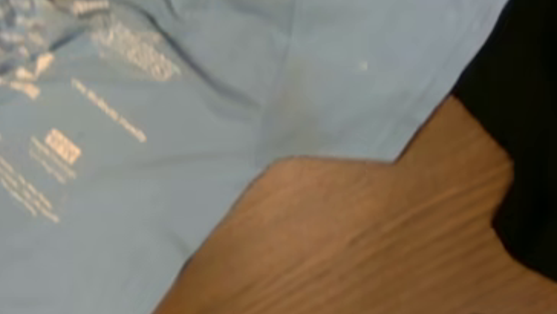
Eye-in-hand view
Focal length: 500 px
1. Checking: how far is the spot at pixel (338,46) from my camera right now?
Looks like 41.8 cm.
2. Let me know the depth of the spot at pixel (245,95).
The spot at pixel (245,95) sits about 44.0 cm away.
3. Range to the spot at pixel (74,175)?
Estimated at 46.9 cm.
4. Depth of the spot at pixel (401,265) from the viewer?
41.4 cm, roughly.
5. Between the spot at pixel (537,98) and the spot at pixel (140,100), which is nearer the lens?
The spot at pixel (537,98) sits closer.
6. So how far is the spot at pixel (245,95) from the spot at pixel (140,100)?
It comes to 10.3 cm.
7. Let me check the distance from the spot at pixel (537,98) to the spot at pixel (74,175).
It's about 40.1 cm.
